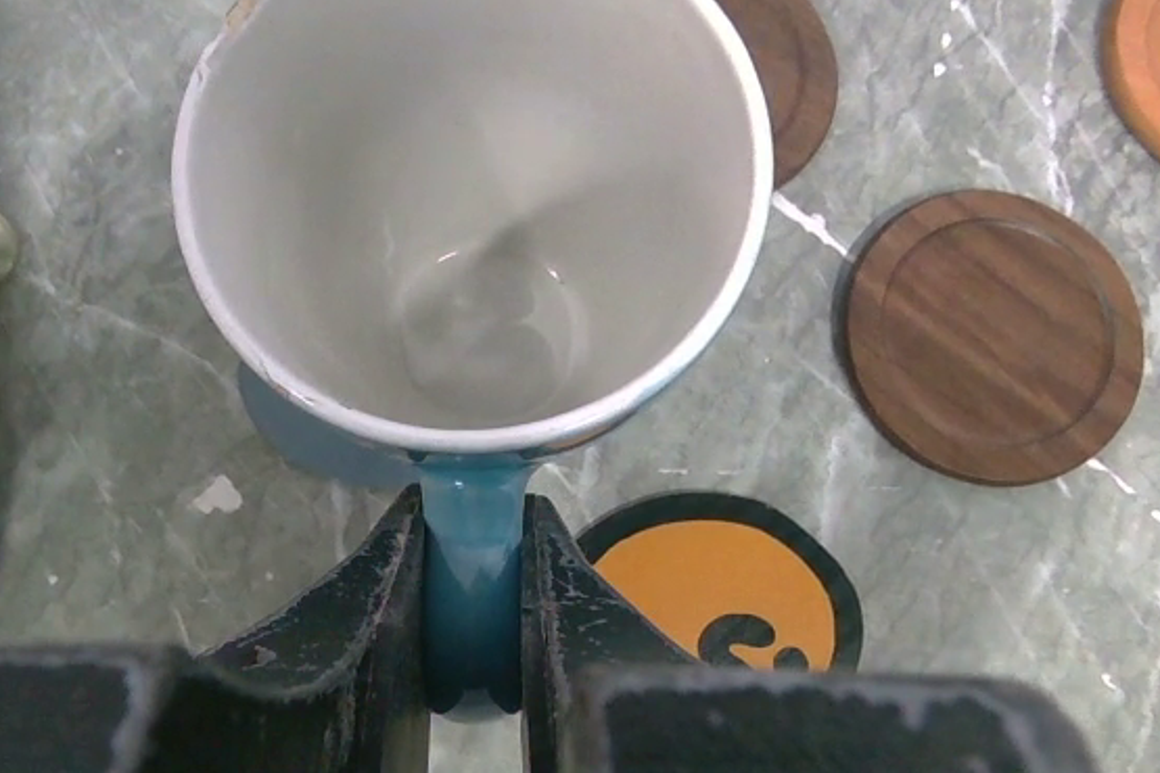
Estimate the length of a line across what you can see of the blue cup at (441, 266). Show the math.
Real size ≈ 7.4 cm
Opposite edges: (178, 120), (661, 388)
Size in pixels = √((661 − 178)² + (388 − 120)²) = 552 px
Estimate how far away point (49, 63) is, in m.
0.256
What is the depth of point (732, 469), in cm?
23.9
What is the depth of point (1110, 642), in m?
0.233
